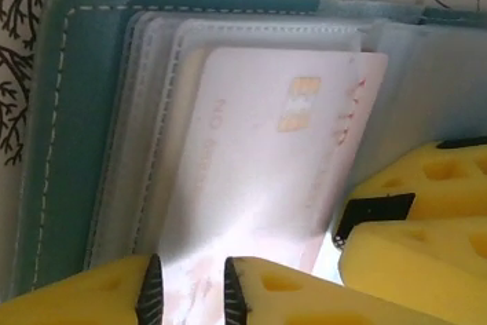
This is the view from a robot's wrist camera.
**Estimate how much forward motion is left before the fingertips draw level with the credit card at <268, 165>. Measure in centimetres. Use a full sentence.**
Along the tool axis, the credit card at <268, 165> sits beyond the tool tip by 1.8 centimetres.

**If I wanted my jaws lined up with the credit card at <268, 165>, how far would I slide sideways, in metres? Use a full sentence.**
The horizontal offset in the image from the tool tip to the credit card at <268, 165> is 0.015 metres to the right.

